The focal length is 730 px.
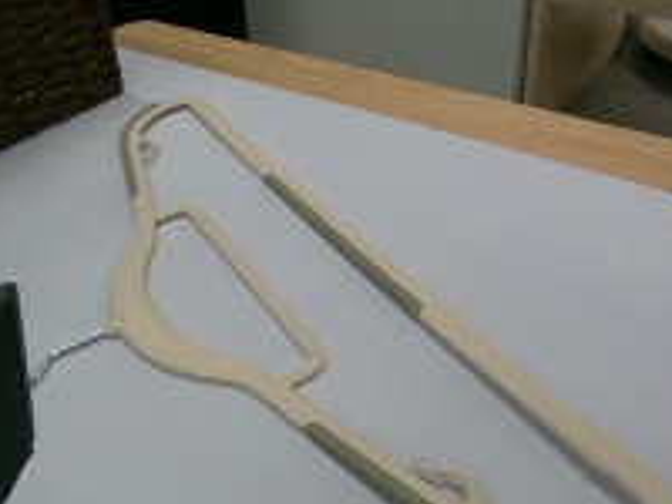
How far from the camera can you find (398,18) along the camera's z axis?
62.71 inches

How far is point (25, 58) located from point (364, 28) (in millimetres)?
1248

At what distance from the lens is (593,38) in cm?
176.6

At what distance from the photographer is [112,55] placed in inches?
20.76

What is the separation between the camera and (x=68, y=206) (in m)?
0.42

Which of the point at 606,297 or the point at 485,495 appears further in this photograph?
the point at 606,297

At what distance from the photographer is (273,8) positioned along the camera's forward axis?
5.563 feet

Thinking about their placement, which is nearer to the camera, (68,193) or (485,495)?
(485,495)

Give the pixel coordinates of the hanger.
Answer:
[394, 351]

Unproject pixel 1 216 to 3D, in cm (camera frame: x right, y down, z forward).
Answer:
(-19.7, -2.1, 42.0)

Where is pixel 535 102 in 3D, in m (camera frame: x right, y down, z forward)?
(0.428, -0.321, 1.601)

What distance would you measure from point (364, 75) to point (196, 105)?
148mm

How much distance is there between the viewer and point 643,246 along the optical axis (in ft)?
1.19

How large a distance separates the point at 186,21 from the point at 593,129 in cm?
118.6

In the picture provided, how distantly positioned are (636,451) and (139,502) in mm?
181

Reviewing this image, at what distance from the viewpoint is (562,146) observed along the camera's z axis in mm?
484

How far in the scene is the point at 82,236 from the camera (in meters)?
0.40

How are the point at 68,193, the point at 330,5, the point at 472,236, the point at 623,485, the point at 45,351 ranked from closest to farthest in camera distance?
1. the point at 623,485
2. the point at 45,351
3. the point at 472,236
4. the point at 68,193
5. the point at 330,5
